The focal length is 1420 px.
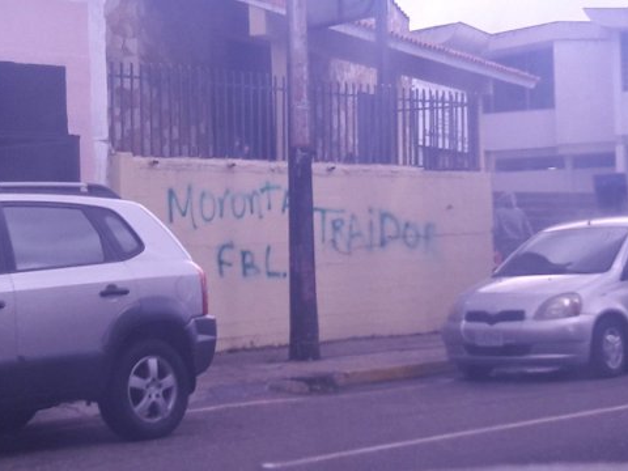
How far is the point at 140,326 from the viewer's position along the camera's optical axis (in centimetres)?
1017

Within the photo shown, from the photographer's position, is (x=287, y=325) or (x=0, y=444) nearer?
(x=0, y=444)

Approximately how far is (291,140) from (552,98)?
834 inches

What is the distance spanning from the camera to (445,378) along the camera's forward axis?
14858mm

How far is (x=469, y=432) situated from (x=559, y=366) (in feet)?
11.7

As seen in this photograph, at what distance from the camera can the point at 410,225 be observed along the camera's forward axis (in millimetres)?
18559

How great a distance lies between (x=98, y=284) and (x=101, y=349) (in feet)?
1.51

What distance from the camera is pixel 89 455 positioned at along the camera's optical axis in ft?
32.1

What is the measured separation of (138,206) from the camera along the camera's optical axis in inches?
423

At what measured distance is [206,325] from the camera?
35.1 feet

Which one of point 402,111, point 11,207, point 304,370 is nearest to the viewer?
point 11,207

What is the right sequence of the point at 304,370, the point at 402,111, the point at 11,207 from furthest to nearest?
the point at 402,111 → the point at 304,370 → the point at 11,207

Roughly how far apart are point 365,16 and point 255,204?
2.56 meters

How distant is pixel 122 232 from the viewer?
10.4m

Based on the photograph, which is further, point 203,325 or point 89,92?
point 89,92

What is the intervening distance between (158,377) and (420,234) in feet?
28.7

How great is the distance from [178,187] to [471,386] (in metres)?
4.12

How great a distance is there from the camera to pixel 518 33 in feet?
114

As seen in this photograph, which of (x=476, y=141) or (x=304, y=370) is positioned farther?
(x=476, y=141)

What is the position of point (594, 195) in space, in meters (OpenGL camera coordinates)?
(4.96, 0.71, -25.13)

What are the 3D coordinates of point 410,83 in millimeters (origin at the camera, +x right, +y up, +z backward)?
(1628, 2582, -24020)

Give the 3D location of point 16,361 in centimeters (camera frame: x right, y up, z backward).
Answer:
(-198, -84, -939)

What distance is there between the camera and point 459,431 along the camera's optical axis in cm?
1048
